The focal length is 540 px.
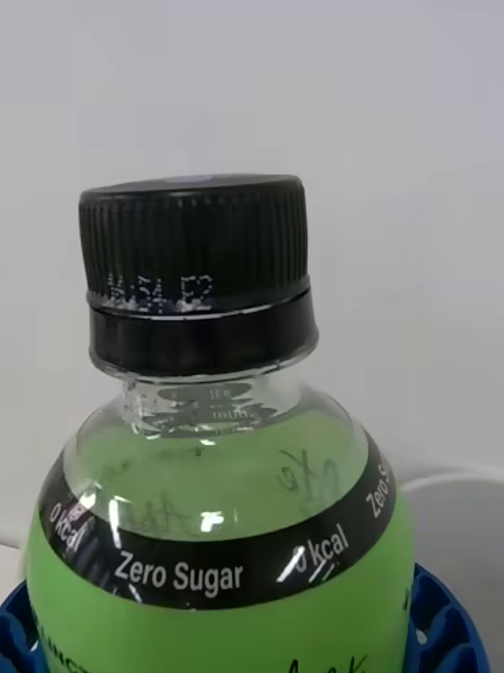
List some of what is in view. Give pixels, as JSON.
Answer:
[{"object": "green bottle", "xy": [212, 588]}]

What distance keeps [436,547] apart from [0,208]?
0.385 m

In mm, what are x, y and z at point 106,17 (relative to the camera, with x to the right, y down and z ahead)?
(-79, -174, 299)

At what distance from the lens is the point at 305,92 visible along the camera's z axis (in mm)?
291

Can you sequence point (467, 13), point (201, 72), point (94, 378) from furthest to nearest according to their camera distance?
point (94, 378) > point (201, 72) > point (467, 13)

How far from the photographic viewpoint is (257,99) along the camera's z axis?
29.7 centimetres

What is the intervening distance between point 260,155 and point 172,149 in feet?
0.173

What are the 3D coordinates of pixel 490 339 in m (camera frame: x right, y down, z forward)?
(0.140, 0.002, 0.323)

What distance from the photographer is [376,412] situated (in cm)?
37.2

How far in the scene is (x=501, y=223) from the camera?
28.8 centimetres

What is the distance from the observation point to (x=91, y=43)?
30.7 cm

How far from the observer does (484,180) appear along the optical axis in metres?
0.280

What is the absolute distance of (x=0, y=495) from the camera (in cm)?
57.2

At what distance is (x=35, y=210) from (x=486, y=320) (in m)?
0.292

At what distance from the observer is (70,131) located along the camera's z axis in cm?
32.8

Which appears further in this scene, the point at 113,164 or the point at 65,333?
the point at 65,333

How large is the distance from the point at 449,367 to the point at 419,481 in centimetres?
9.3

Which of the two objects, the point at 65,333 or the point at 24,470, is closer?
the point at 65,333
